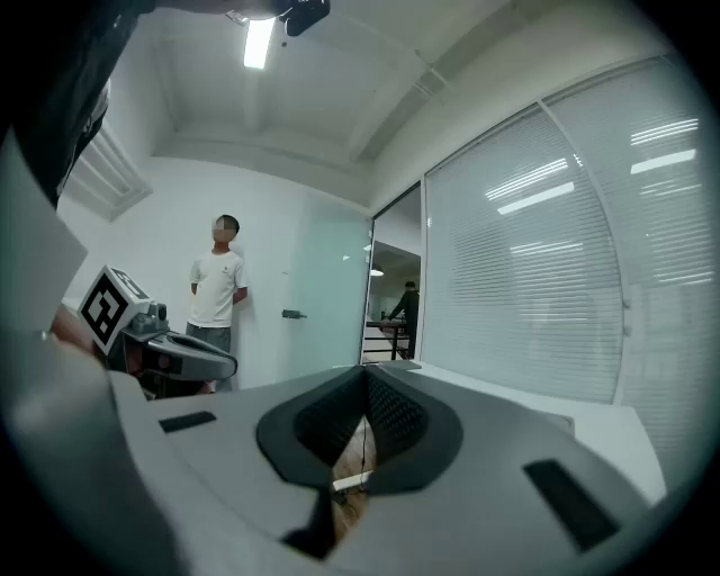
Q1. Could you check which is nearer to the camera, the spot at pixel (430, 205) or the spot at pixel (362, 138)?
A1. The spot at pixel (430, 205).

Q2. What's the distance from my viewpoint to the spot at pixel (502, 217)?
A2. 2.4 ft.

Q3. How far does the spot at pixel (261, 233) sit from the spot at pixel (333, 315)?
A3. 3.7 ft.

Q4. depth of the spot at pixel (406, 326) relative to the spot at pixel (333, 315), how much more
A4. 2.3 ft.

